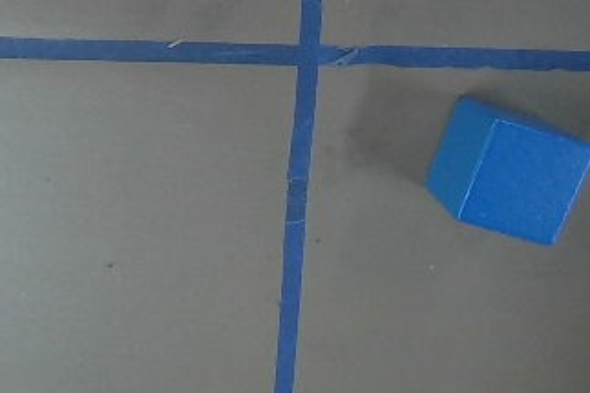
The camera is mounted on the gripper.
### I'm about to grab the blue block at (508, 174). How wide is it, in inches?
around 2.5 inches

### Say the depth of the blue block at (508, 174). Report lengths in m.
around 0.370 metres

